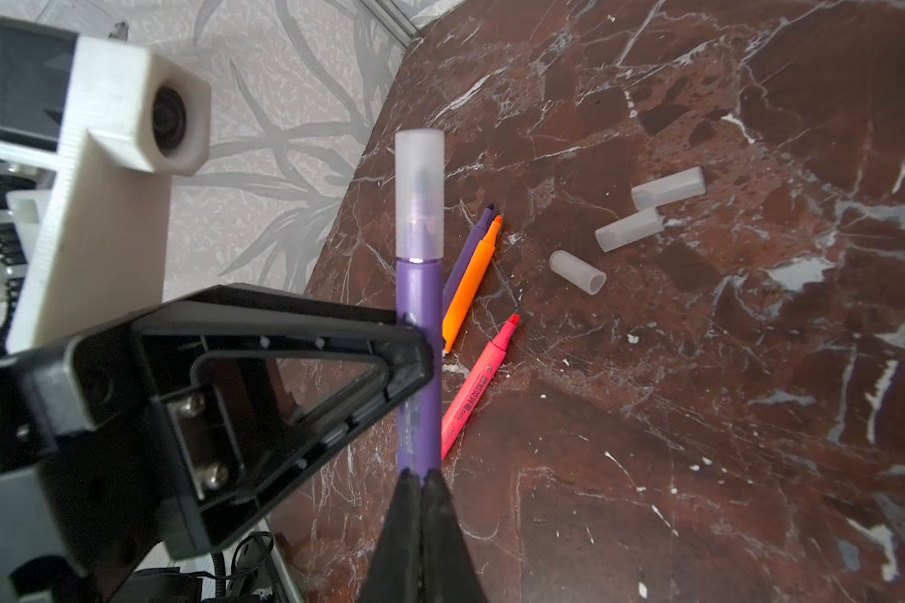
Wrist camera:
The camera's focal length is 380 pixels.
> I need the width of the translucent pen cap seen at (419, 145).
1.4 cm
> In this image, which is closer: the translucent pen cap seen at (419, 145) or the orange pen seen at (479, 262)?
the translucent pen cap
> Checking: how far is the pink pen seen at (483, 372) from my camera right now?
27.9 cm
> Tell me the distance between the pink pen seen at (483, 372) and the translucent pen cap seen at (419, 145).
20.3 cm
